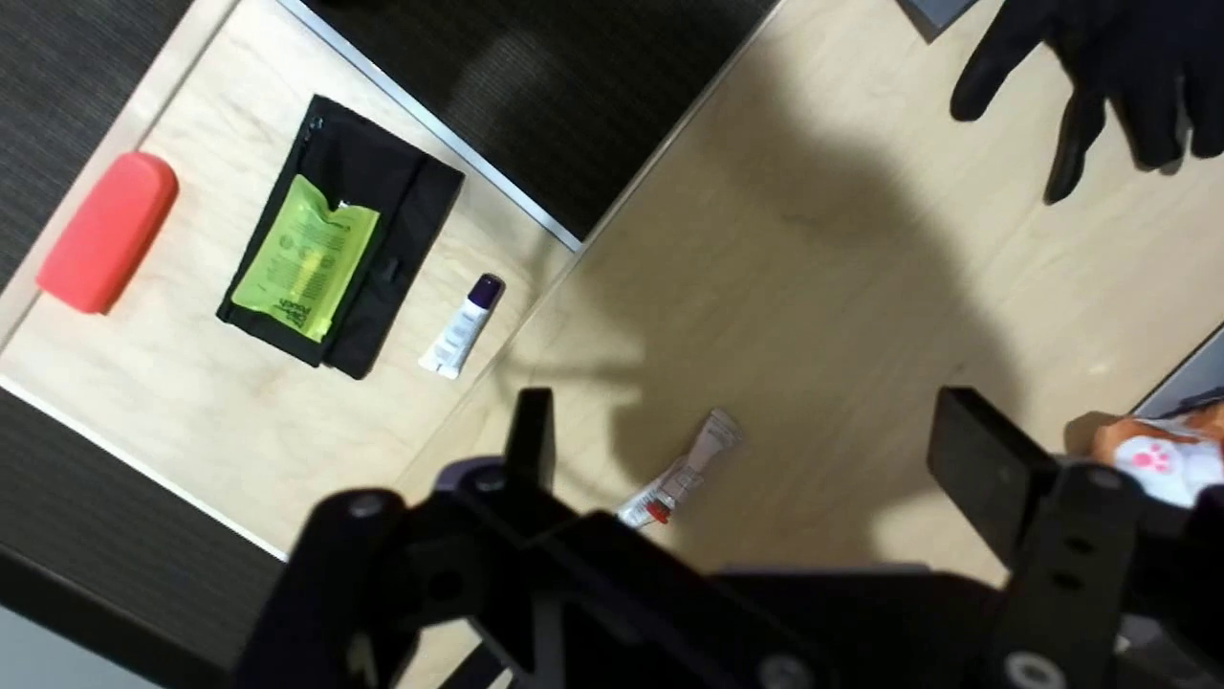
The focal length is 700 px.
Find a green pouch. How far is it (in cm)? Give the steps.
Pixel: (299, 274)
Edge pixels: (276, 319), (329, 209)
Size in pixels = sqrt((329 - 276)^2 + (319 - 209)^2) = 122 px
Actual size ≈ 8.4 cm
Depth = focal length * actual size / size in pixels = 700 * 8.4 / 122 = 48.2 cm
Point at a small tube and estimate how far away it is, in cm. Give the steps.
Pixel: (444, 360)
Edge pixels: (435, 371), (501, 282)
Size in pixels = sqrt((501 - 435)^2 + (371 - 282)^2) = 111 px
Actual size ≈ 8.2 cm
Depth = focal length * actual size / size in pixels = 700 * 8.2 / 111 = 51.7 cm
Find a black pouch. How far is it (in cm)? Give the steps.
Pixel: (367, 170)
Edge pixels: (283, 351), (391, 134)
Size in pixels = sqrt((391 - 283)^2 + (351 - 134)^2) = 242 px
Actual size ≈ 16.6 cm
Depth = focal length * actual size / size in pixels = 700 * 16.6 / 242 = 48.0 cm
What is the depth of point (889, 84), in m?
0.403
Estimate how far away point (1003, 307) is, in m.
0.448
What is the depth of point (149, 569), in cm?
132.4
